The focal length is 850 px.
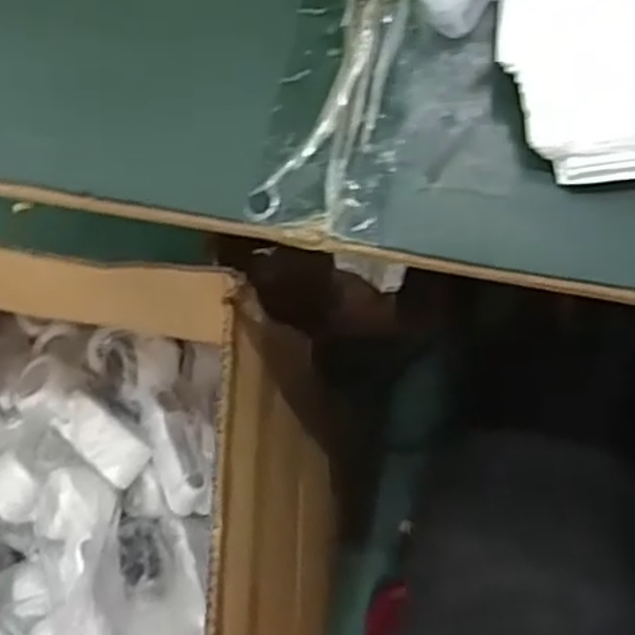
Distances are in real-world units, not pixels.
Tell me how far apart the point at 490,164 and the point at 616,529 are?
29.4 cm

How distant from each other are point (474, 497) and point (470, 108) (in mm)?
298

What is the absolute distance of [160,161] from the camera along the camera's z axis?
56.1 centimetres

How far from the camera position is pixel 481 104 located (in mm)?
446

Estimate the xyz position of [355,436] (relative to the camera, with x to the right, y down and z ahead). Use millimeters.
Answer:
(50, 141, 1106)

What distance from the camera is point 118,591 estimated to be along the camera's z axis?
729 millimetres

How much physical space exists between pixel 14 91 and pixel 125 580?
405 mm

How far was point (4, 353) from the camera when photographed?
34.67 inches

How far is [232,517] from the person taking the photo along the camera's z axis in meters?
0.53

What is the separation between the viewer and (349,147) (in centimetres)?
44.8

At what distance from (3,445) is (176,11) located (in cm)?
46.1

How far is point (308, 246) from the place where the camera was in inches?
17.42

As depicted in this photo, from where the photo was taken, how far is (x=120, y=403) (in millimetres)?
794

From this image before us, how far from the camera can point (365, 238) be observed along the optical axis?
0.44 m

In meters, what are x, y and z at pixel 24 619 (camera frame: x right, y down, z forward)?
(-0.241, 0.242, 0.779)

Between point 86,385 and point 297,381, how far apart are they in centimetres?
20.1

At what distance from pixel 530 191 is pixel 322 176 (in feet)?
0.36

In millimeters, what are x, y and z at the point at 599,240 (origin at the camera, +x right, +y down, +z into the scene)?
(145, -40, 427)
